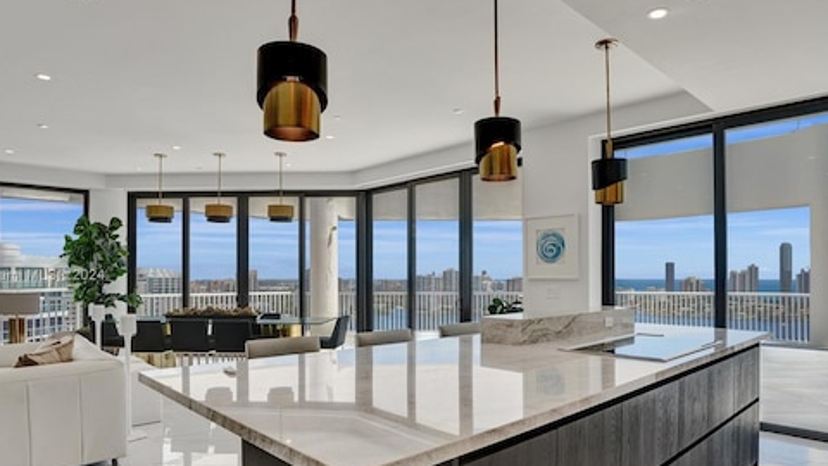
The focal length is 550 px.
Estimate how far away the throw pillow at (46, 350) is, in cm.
360.9
